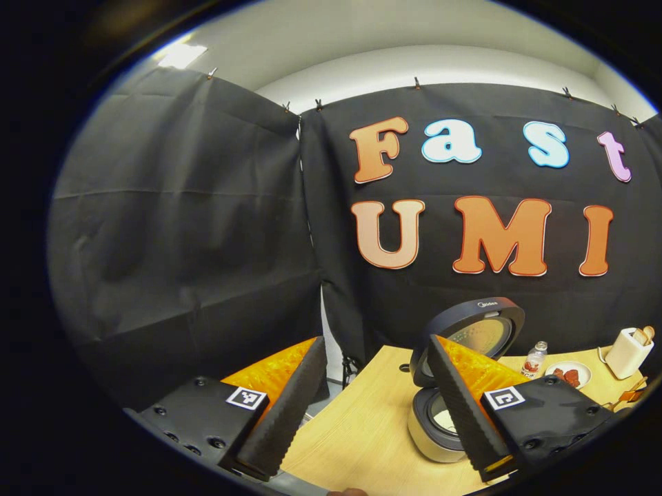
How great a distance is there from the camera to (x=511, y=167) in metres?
0.53

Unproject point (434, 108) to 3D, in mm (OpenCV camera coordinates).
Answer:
(395, -677, 671)

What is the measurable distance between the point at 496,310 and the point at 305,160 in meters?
1.10

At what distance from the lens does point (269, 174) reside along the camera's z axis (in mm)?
892

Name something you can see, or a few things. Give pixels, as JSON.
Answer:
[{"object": "open rice cooker", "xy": [439, 421]}]

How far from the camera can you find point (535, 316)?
1.649 ft

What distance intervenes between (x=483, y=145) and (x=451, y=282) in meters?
0.61

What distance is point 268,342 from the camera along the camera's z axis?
768mm

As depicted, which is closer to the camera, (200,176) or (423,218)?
(200,176)

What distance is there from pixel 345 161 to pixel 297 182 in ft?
0.88

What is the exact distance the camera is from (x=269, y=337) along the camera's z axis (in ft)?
2.54

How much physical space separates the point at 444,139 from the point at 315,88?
865 mm

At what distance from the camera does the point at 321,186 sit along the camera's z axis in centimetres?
104.6

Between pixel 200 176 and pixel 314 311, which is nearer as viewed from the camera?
pixel 200 176

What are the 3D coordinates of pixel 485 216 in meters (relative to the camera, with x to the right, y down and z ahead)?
(0.517, -0.127, 0.608)

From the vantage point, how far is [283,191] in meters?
0.96

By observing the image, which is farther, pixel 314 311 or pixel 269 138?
pixel 314 311

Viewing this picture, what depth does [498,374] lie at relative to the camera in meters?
0.07
